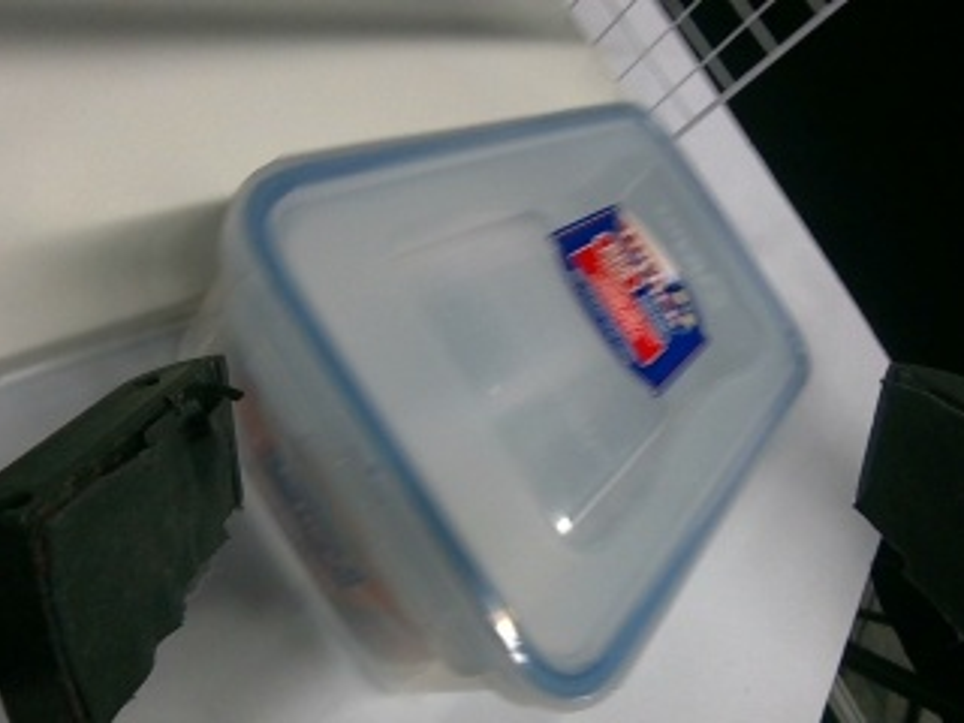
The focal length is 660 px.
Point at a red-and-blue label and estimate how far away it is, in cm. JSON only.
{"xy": [631, 296], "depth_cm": 18.4}
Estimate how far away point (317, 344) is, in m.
0.12
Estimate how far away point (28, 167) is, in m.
0.15
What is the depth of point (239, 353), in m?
0.13
